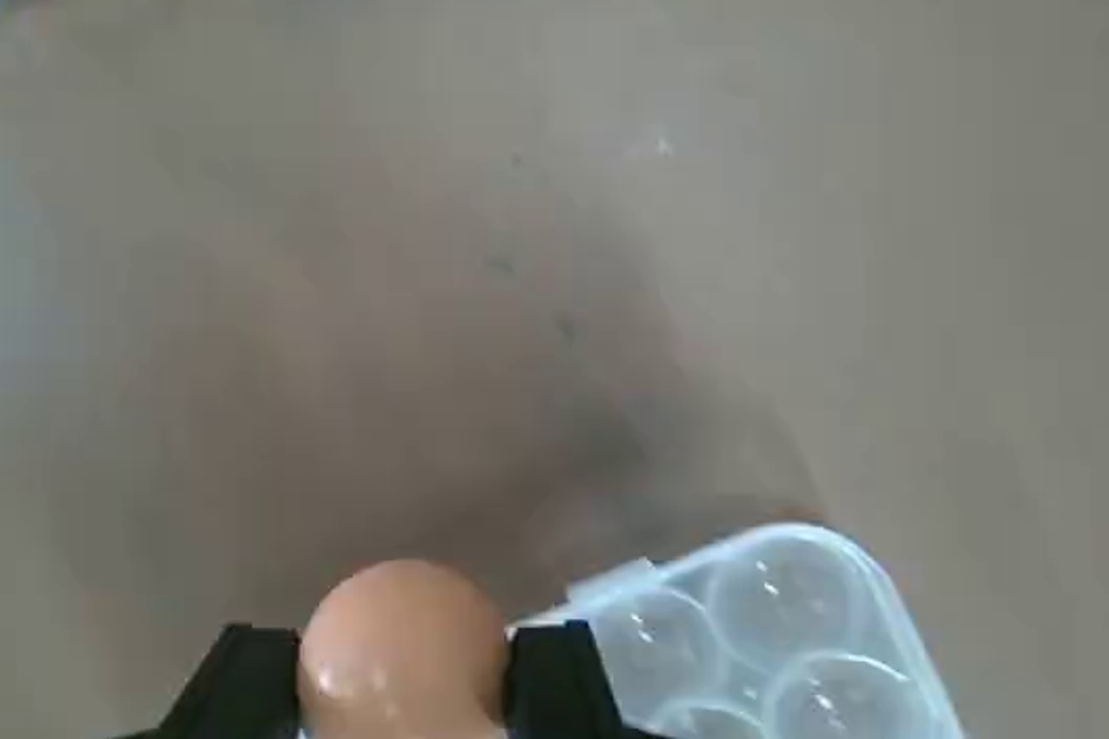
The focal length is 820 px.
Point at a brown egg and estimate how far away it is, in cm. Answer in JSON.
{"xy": [404, 653], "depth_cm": 12.3}
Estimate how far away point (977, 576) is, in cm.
28.3
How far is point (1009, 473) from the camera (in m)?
0.28
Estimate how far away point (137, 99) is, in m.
0.31
